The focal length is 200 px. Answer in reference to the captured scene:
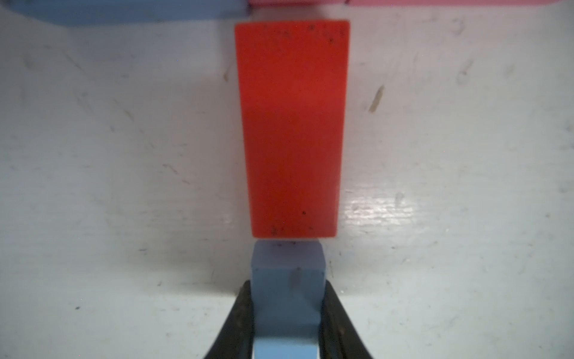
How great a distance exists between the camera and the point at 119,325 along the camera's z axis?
96 mm

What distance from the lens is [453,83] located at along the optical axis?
2.26 inches

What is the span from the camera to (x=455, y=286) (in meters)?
0.08

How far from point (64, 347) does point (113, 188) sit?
97 mm

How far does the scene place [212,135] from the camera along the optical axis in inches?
2.53

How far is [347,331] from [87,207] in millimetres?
100

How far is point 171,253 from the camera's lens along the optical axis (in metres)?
0.08

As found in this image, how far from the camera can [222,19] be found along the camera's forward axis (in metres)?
0.05

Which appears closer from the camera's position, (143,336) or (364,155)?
(364,155)

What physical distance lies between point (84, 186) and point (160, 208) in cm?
2.7

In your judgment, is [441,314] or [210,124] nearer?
[210,124]

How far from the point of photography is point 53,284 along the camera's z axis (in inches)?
3.42

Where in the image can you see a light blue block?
(287, 295)

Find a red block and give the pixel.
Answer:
[292, 127]

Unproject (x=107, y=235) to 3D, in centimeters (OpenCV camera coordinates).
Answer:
(-6.9, 2.2, 7.8)

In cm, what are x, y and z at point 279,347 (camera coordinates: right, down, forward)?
(-0.2, 6.3, 7.9)

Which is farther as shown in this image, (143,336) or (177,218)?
(143,336)

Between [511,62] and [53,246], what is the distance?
166 millimetres

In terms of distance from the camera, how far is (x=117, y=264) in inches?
3.27
